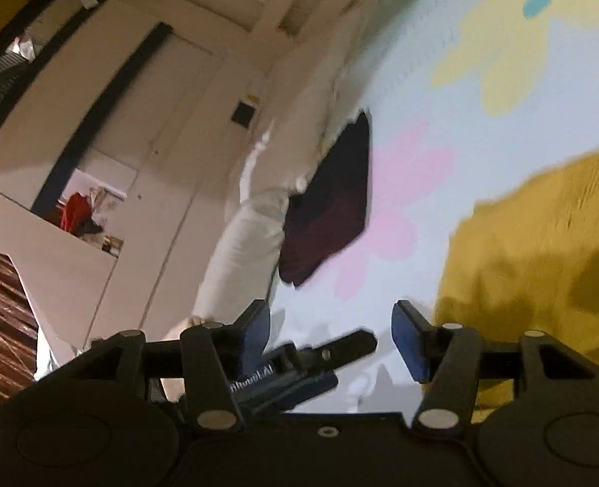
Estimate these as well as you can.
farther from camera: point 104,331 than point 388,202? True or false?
True.
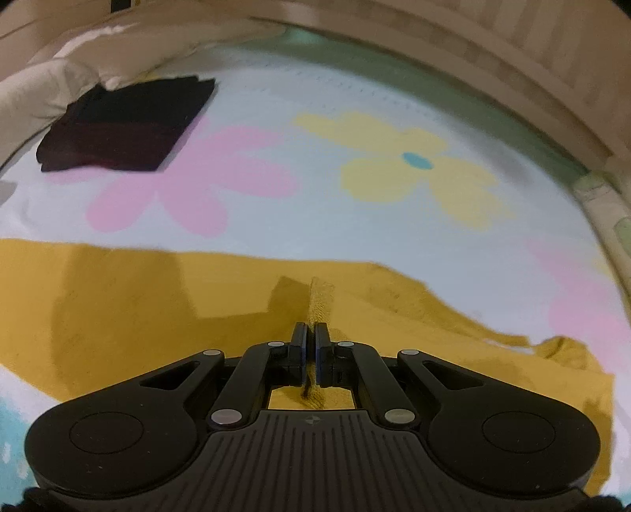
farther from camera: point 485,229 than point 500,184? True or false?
False.
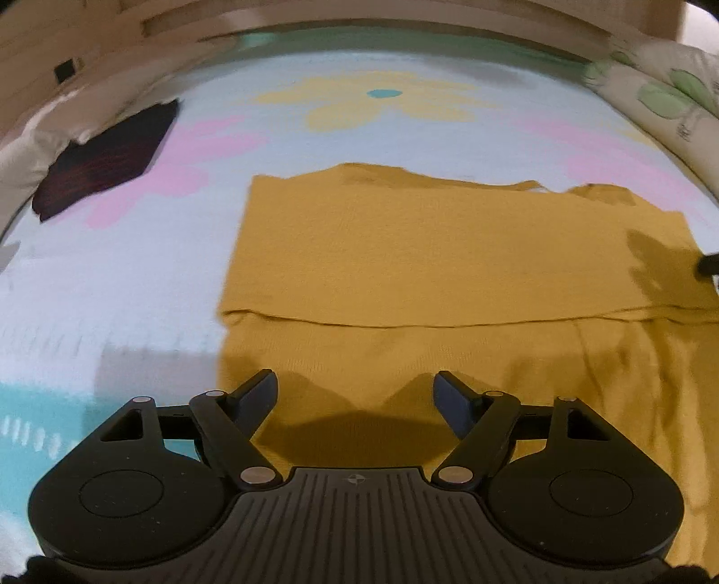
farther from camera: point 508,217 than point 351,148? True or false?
False.
